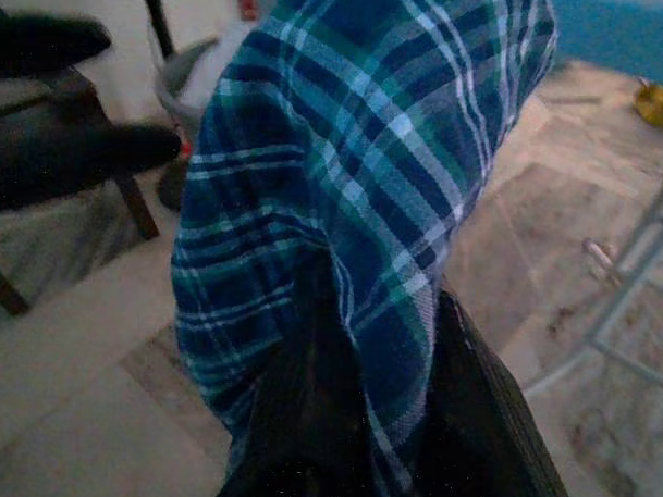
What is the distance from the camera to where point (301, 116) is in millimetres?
77

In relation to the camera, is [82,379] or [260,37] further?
[82,379]

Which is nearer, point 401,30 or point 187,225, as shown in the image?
point 401,30

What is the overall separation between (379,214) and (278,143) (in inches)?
1.41

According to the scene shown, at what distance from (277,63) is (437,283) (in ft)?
0.158

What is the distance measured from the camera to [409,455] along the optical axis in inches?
2.30

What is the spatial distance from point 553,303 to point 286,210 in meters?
1.060

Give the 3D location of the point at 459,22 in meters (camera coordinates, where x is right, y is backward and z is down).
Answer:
(0.020, -0.069, -0.036)

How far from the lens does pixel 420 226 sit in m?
0.061

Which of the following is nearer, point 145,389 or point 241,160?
point 241,160

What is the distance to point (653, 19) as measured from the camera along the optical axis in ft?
0.870

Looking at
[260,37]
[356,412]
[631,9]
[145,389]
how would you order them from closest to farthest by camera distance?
1. [356,412]
2. [260,37]
3. [631,9]
4. [145,389]

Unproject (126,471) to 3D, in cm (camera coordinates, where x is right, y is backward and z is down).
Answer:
(-37.8, -81.4, 41.2)

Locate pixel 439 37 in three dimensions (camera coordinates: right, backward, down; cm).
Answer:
(1.7, -6.7, -3.3)

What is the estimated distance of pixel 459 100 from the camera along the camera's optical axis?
0.219 feet

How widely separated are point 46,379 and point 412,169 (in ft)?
3.627

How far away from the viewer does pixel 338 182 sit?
2.67 inches

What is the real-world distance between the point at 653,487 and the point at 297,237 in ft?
3.104

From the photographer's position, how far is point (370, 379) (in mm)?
60

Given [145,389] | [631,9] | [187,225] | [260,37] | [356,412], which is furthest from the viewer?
[145,389]

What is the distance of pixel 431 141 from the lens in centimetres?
6.3

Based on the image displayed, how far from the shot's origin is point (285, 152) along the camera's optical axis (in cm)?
8.8

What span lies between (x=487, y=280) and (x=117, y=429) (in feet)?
2.862
